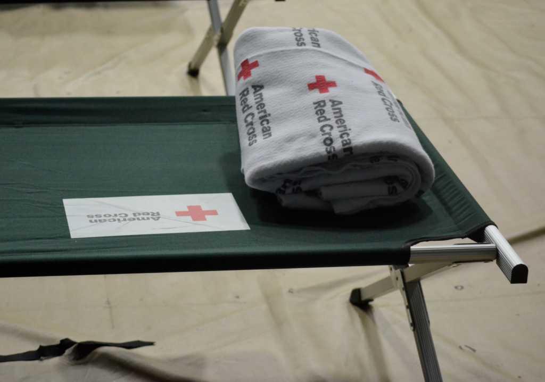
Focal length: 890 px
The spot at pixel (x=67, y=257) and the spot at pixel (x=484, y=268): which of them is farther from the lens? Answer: The spot at pixel (x=484, y=268) is further away.
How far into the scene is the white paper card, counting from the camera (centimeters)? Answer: Approximately 128 cm.
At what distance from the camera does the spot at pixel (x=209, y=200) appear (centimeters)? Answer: About 132 cm from the camera.
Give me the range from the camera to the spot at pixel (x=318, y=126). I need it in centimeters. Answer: 128 cm.
